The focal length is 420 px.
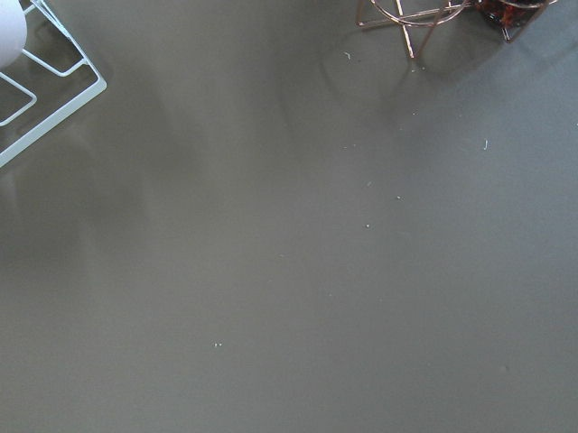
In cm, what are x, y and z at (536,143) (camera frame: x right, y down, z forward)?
(21.9, -6.7, 37.2)

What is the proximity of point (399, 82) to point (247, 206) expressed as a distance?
17.8 centimetres

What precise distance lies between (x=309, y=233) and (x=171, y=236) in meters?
0.122

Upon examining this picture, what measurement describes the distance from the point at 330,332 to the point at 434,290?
0.311ft

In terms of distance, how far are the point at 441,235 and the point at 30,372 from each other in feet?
1.222

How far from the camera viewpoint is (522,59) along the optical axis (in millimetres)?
383

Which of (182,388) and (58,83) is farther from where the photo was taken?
(58,83)

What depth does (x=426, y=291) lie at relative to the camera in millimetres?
356

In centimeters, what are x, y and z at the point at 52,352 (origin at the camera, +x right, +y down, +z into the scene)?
(-20.4, 11.5, 36.1)

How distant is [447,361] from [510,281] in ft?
0.283

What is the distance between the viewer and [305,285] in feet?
1.186

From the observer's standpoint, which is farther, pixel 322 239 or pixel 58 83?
pixel 58 83

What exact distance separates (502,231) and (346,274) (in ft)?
0.458

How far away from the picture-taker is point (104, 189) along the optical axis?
0.379 m

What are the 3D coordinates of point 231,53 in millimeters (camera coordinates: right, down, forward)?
(-54, -155, 393)

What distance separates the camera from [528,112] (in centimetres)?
37.6

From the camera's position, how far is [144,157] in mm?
382

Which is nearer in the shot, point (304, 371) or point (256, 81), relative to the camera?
point (304, 371)

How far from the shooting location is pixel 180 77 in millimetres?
391

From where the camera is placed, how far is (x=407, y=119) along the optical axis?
37.8 cm

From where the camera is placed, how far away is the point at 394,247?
36.2 centimetres
